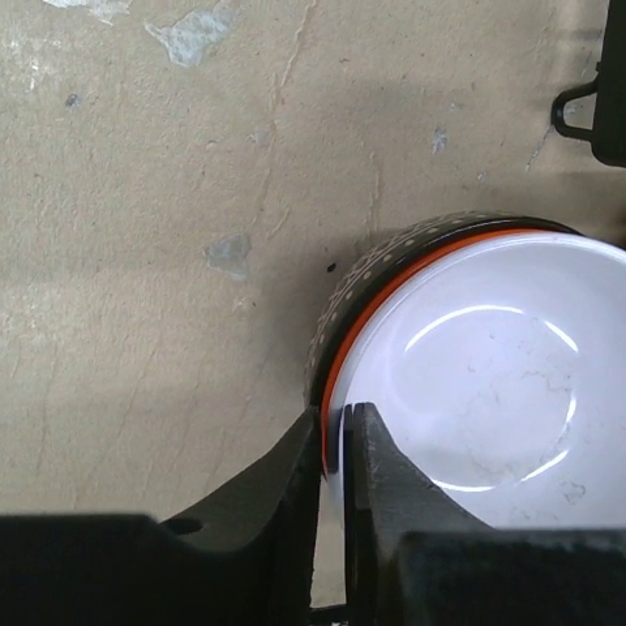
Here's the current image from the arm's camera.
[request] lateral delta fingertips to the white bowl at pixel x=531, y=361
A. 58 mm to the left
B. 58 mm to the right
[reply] B.
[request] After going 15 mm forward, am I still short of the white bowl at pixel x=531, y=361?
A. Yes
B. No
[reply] A.
